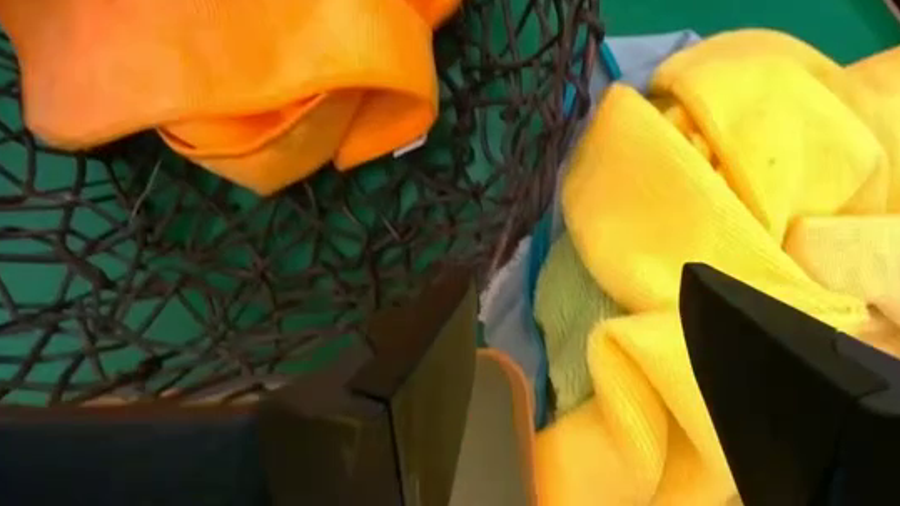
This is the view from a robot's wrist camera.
| the orange towel @ column 211, row 30 sideways correction (millimetres) | left 148 |
| the yellow towels @ column 752, row 181 left/right of gripper | right |
| remaining fingertip advance to the orange towel @ column 211, row 30 (millimetres) | 151 |
